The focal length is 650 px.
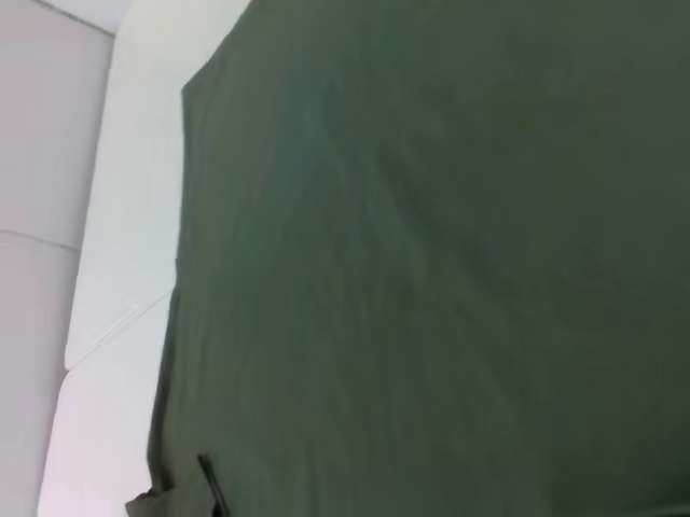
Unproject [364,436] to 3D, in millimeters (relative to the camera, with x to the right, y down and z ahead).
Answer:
(7, 86, 320)

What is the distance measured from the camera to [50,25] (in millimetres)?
1003

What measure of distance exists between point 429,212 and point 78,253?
0.711 m

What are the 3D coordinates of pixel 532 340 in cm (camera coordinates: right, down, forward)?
(7.0, 3.1, 25.5)

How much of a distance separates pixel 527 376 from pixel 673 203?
81 mm

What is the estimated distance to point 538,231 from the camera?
267mm

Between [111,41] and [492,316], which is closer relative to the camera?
[492,316]

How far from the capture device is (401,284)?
0.328 m

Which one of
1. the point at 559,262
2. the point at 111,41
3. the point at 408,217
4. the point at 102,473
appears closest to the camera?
the point at 559,262

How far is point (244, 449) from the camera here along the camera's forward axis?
40.7 centimetres

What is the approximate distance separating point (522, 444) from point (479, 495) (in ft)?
0.094

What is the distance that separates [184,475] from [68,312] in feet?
1.597

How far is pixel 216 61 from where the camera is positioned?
0.647 meters

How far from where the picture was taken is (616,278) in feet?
0.765

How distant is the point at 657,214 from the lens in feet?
0.745

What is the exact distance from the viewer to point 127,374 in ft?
2.047

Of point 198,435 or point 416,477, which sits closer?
point 416,477

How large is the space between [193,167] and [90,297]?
0.920 feet

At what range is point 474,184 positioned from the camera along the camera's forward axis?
0.997 feet

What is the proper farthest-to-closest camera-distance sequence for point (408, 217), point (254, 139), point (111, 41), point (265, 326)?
point (111, 41), point (254, 139), point (265, 326), point (408, 217)

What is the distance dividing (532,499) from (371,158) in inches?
8.29

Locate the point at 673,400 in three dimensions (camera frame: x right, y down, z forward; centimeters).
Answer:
(10.1, 4.4, 20.6)
